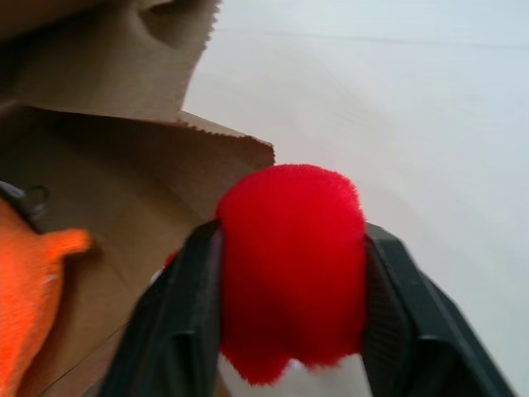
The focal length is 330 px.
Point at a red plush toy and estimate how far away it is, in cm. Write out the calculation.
Position in the image: (293, 221)
Opposite edges: (289, 164), (296, 358)
Span in pixels = √((296 - 289)² + (358 - 164)²) = 194 px
Actual span ≈ 4.7 cm
Distance from the camera = focal length × actual span / span in pixels = 330 × 4.7 / 194 = 8.0 cm
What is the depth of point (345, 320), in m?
0.07
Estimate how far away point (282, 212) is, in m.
0.07
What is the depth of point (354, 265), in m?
0.07
